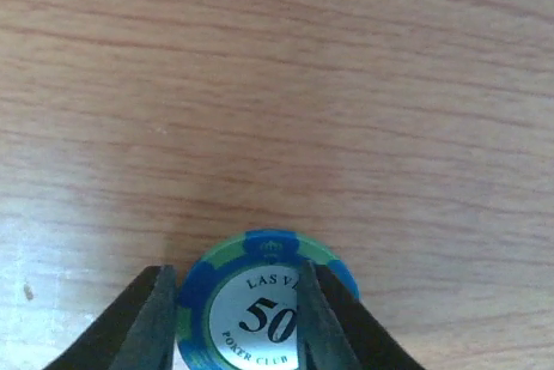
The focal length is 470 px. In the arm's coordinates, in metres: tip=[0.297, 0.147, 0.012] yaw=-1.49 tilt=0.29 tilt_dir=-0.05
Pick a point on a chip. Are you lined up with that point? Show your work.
Chip: at (236, 302)
Where the gripper would land: (235, 291)
Gap right in the picture ≈ 0.000 m
Gap up in the picture ≈ -0.001 m
Picture right, in the arm's axes = (cos(yaw), sin(yaw)) = (cos(-1.49), sin(-1.49)) = (0.081, -0.997)
Picture up, in the arm's axes = (-sin(yaw), cos(yaw)) = (0.997, 0.081)
Move = gap right * picture right + gap up * picture up = 0.000 * (0.081, -0.997) + (-0.001) * (0.997, 0.081) = (-0.001, 0.000) m
Goal = tip + move = (0.297, 0.147) + (-0.001, 0.000) = (0.296, 0.147) m
Length of the move = sqrt((-0.001)^2 + 0.000^2) = 0.001 m
Lined up (within 0.02 m)? 0.001 < 0.02, so yes
